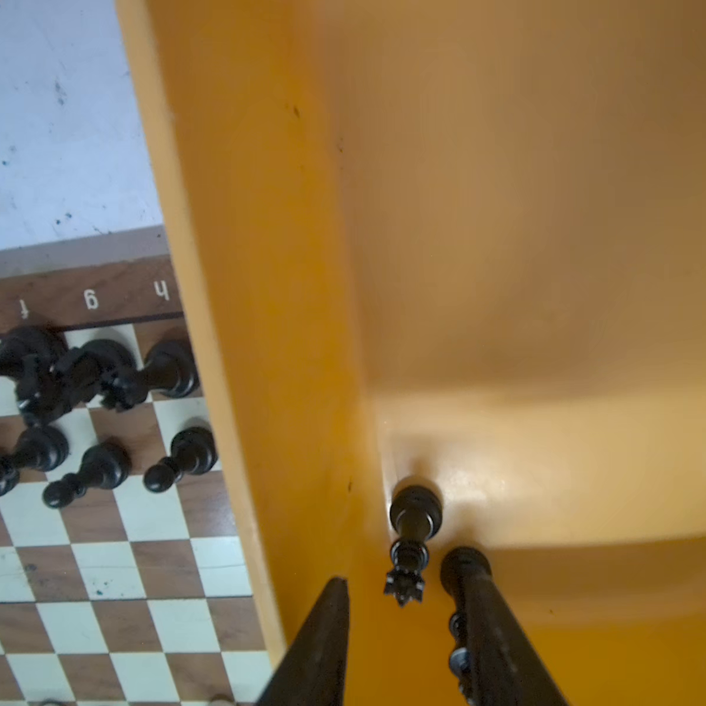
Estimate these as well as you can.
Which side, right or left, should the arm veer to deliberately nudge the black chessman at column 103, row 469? Left.
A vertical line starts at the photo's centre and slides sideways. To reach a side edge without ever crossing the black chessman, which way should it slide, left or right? Right.
